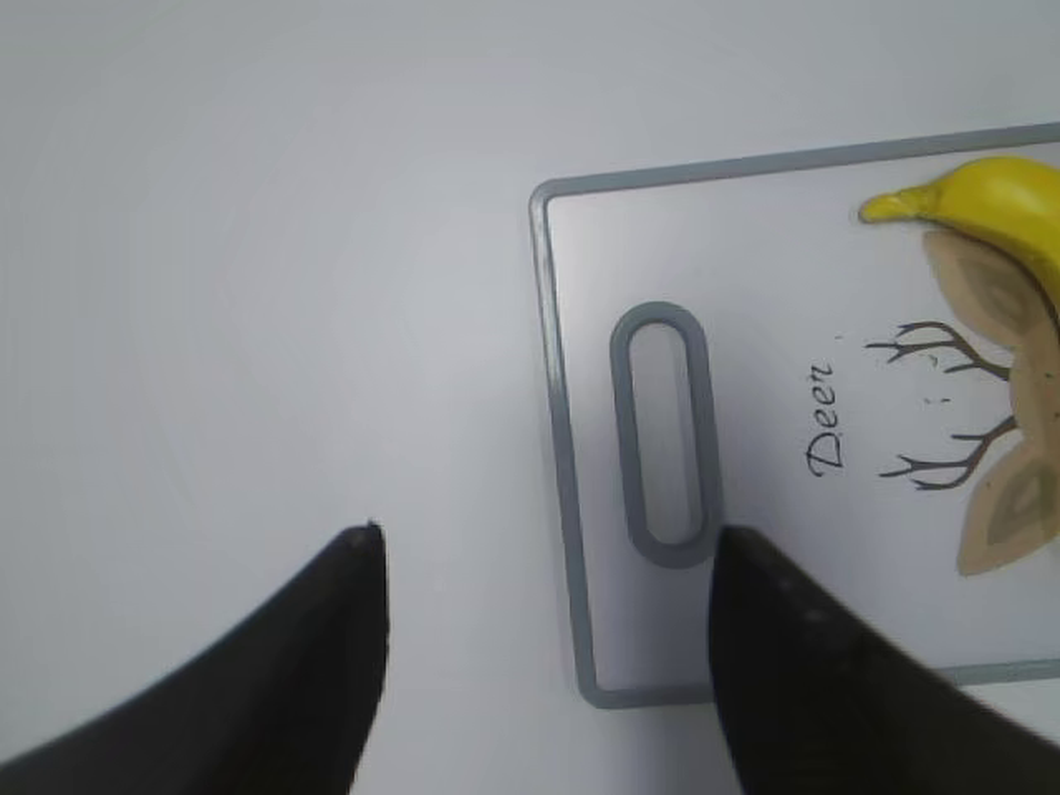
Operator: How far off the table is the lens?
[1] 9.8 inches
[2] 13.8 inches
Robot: [2] 13.8 inches
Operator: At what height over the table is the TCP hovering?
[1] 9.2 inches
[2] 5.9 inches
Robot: [1] 9.2 inches
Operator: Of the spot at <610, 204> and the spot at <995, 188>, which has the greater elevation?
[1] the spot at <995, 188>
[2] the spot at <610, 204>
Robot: [1] the spot at <995, 188>
